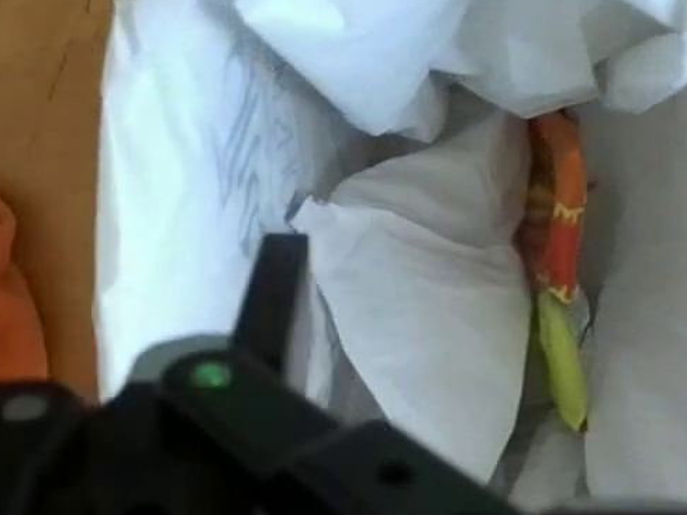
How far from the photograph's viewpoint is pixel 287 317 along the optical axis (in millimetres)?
132

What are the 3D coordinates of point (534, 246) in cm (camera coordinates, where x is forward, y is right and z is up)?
(41.6, 7.7, 0.4)

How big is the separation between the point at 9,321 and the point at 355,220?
0.250 metres

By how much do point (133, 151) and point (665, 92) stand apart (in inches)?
5.30

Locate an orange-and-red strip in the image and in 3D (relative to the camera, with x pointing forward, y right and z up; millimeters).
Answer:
[561,203], at (377, 80, 20)

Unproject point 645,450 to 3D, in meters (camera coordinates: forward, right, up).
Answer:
(0.381, 0.111, -0.070)

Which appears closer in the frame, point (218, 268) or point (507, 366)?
point (218, 268)

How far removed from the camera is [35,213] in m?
0.559

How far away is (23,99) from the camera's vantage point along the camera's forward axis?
0.543 meters

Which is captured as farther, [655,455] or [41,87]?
[41,87]

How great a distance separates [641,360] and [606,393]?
2.2 cm

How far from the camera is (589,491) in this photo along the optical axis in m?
0.402

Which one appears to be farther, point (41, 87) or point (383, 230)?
point (41, 87)

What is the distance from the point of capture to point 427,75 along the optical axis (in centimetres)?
32.6

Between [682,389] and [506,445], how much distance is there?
0.069m

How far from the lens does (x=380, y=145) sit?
16.42 inches

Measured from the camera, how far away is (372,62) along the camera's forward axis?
0.282 meters

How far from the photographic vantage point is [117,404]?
0.397ft
